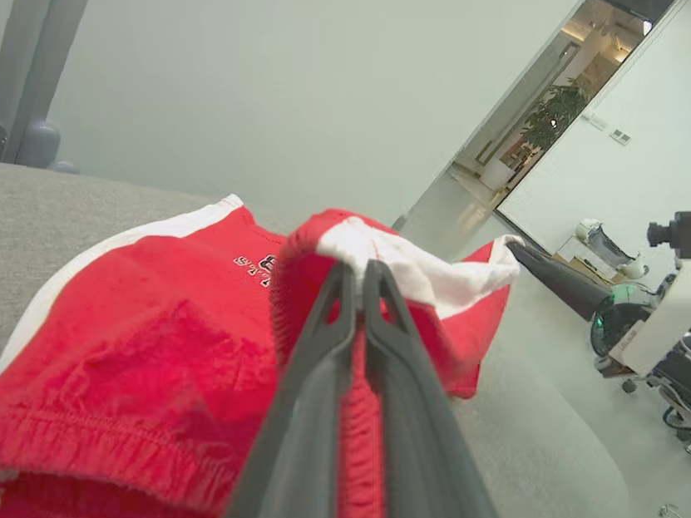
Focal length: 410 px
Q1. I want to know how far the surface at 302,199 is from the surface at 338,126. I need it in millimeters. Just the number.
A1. 191

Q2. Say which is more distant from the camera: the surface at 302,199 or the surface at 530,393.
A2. surface at 302,199

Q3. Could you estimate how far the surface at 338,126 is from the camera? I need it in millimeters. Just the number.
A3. 848

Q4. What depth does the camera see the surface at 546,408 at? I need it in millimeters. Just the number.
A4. 468

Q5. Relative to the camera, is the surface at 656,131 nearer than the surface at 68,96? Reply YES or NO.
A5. NO.

